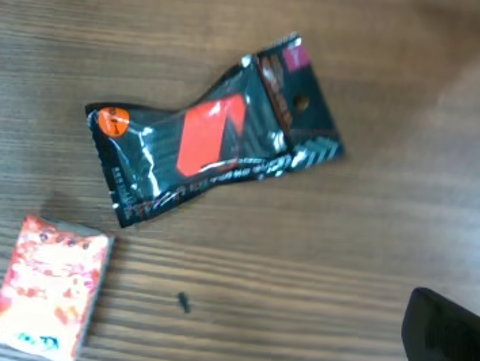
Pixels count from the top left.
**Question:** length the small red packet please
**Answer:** 2.8 inches

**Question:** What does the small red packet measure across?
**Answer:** 2.0 inches

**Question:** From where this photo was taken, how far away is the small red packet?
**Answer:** 9.4 inches

